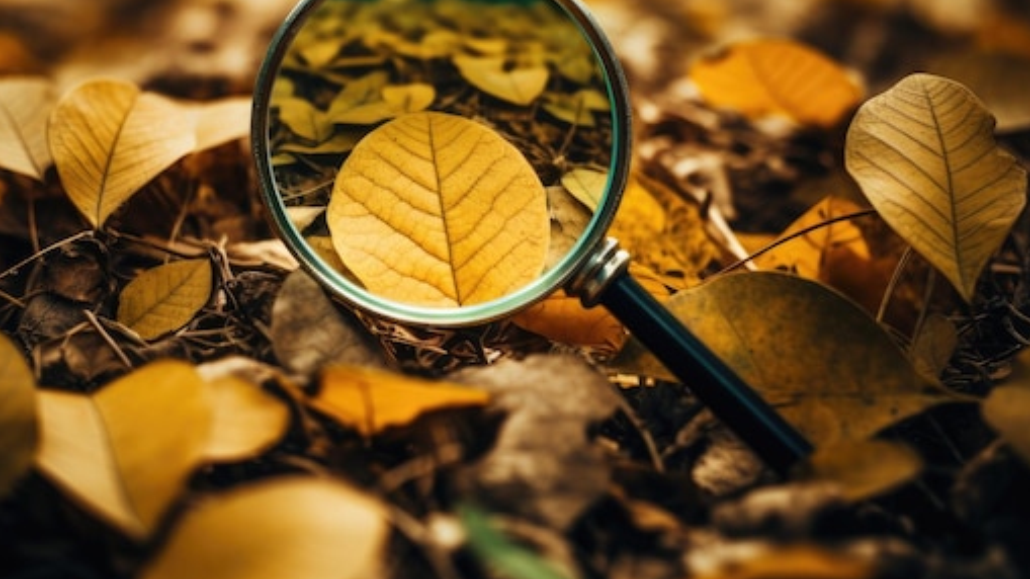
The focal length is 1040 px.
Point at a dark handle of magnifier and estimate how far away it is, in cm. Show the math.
Position in the image: (691, 361)
Endpoints: (591, 264), (798, 460)
Apparent size = √((798 − 591)² + (460 − 264)²) = 285 px
Actual size ≈ 6.2 cm
Depth = focal length × actual size ÷ apparent size = 1040 × 6.2 ÷ 285 = 22.6 cm
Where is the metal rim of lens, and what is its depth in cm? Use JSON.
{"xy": [616, 124], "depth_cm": 25.4}
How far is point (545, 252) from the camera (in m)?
0.249
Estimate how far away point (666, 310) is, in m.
0.235
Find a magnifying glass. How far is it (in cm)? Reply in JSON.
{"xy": [468, 156], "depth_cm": 25.4}
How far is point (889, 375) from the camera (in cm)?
22.6
